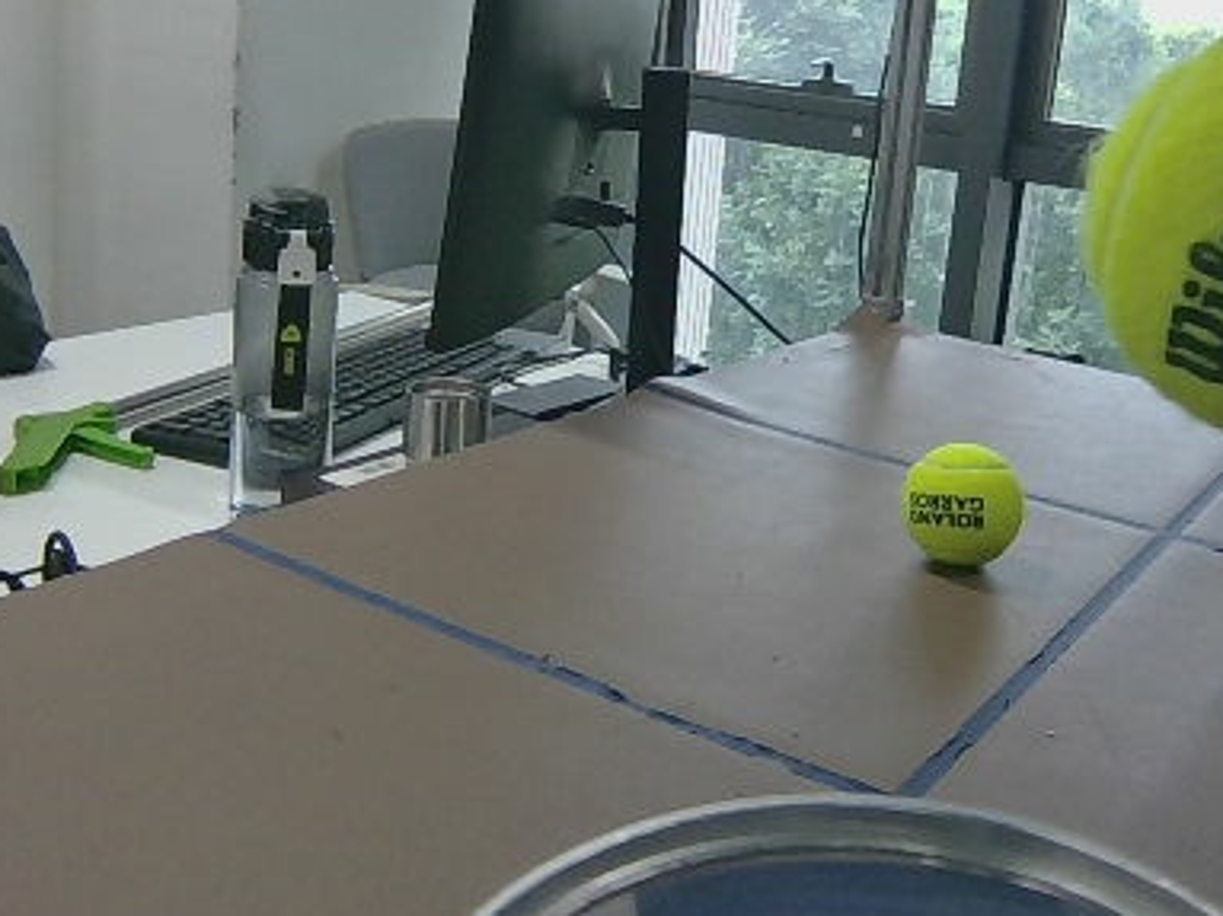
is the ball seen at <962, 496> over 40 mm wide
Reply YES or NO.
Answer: YES
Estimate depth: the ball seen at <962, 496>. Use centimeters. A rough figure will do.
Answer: It's roughly 80 cm from the lens.
